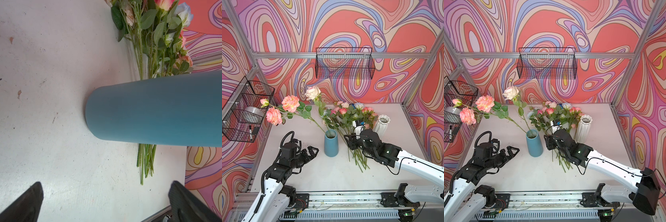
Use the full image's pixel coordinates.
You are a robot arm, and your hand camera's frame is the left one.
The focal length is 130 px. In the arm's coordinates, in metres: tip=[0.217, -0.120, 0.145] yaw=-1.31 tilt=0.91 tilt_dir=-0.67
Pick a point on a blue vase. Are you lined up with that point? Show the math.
Blue vase: at (174, 108)
Spot straight below the gripper: (37, 154)
Gap right in the image: about 0.081 m
Gap up in the image: about 0.057 m
Image right, in the arm's axes = (cos(yaw), sin(yaw)) = (cos(-1.31), sin(-1.31)) = (0.258, -0.966)
Image up, in the arm's axes = (-sin(yaw), cos(yaw)) = (0.966, 0.258)
Move = gap right * image right + gap up * image up = 0.081 * (0.258, -0.966) + 0.057 * (0.966, 0.258) = (0.076, -0.064) m
Target = tip + move = (0.217, -0.120) + (0.076, -0.064) = (0.293, -0.184) m
Distance to move = sqrt(0.076^2 + (-0.064)^2) = 0.099 m
Lined up (within 0.02 m)? 0.099 >= 0.02, so no
